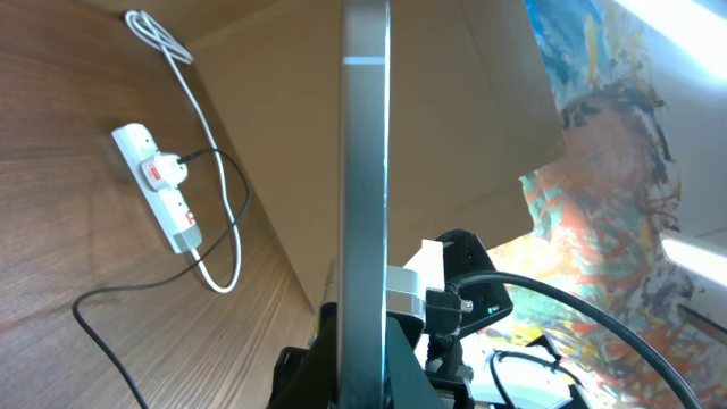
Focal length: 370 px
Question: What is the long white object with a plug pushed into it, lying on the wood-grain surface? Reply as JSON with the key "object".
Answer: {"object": "power strip"}

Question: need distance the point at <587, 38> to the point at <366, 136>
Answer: 291 cm

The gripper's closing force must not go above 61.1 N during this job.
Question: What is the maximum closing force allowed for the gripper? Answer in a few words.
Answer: 61.1 N

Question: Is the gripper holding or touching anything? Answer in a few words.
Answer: Nothing that can be clearly seen

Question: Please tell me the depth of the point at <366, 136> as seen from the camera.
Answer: 6 cm

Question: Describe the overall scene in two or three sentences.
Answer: The view is tilted, with a brown wood-grain surface on the left and a large plain tan panel rising beside it. An electrical item and its cords lie on the wood, while a metal bar runs down the middle in front of some black equipment. On the right there is a colourful painted picture and bright strip lights.

